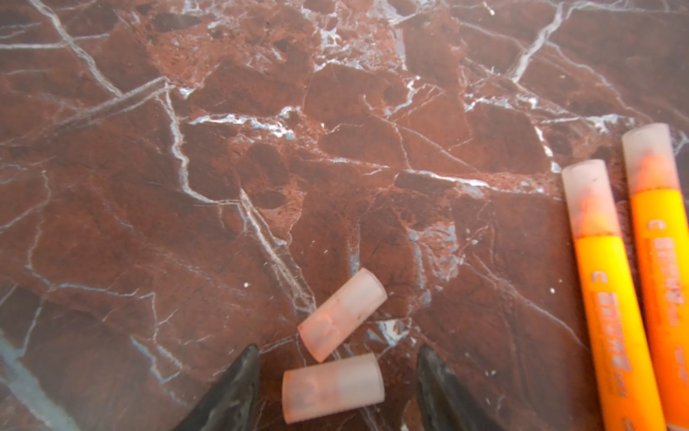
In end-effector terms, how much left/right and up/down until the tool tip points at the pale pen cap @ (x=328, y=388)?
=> left: 0.1 centimeters and down: 0.5 centimeters
